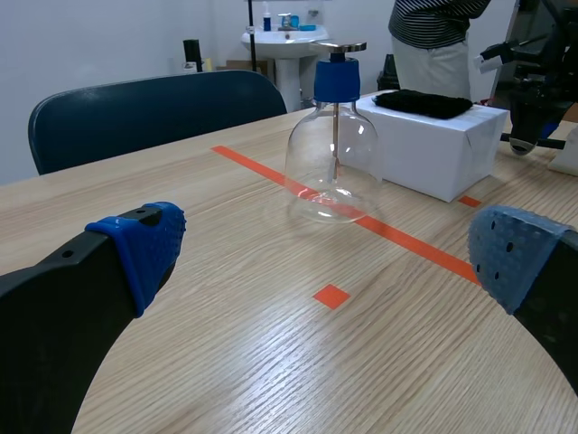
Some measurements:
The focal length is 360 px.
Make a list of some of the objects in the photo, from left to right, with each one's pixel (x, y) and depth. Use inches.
- dark blue chair: [71, 128]; 19.2 in
- cardboard box: [262, 66]; 96.9 in
- blue bottle: [266, 15]; 90.7 in
- silver faucet: [285, 18]; 91.5 in
- white pedestal sink: [286, 48]; 86.7 in
- clear glass pump bottle: [332, 175]; 12.2 in
- black cloth: [440, 107]; 15.1 in
- white box: [441, 159]; 14.1 in

